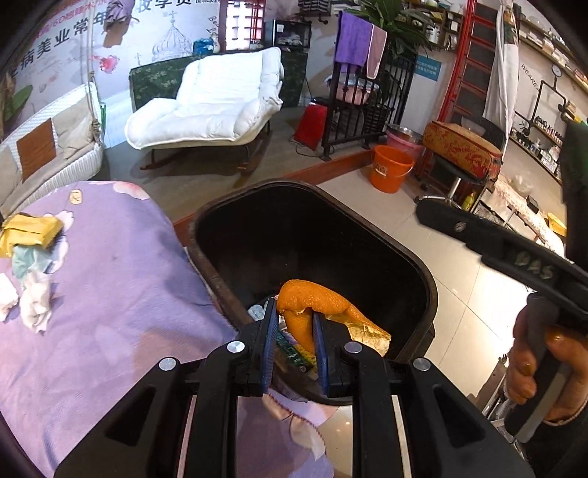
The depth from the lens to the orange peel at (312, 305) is 4.2 inches.
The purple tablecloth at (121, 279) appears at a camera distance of 5.7 inches.
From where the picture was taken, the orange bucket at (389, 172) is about 52.3 inches away.
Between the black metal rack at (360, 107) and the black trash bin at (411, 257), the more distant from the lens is the black metal rack.
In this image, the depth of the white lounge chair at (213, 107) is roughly 42.9 inches.
